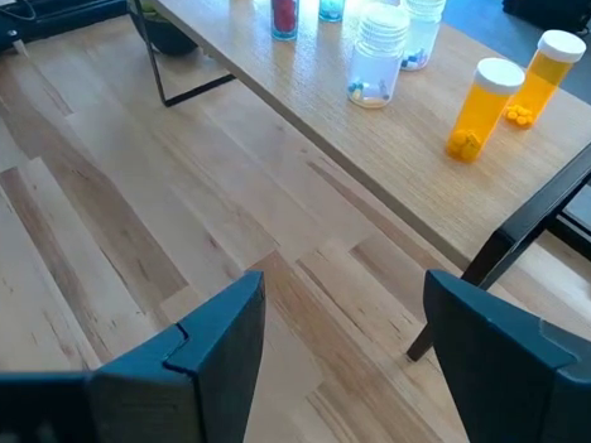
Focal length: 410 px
Relative to where the gripper currently aims, the white cap at pixel <561, 46> lies 14.1 cm to the right and 6.7 cm up.
Seen from the hand camera, aiming at the translucent blue bottle at pixel <334, 11> calls for a shift up.
The z-distance from the camera to the white cap at pixel <561, 46> is 24.8 cm.
